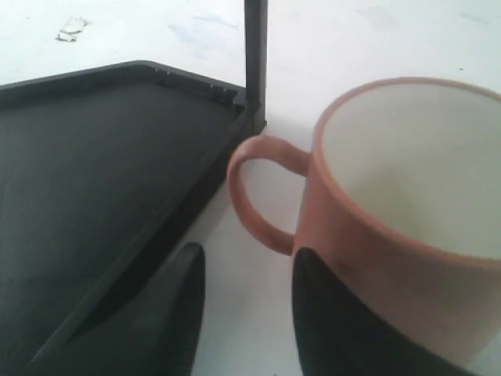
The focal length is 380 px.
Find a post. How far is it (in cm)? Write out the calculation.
Location: (255, 55)
Endpoints: (246, 66), (265, 66)
Span in the image = 265 - 246 = 19 px
True span ~ 1.2 cm
Depth = focal length * true span / span in the image = 380 * 1.2 / 19 = 24.0 cm
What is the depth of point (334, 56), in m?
0.341
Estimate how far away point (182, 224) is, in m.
0.199
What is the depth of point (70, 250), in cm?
18.7
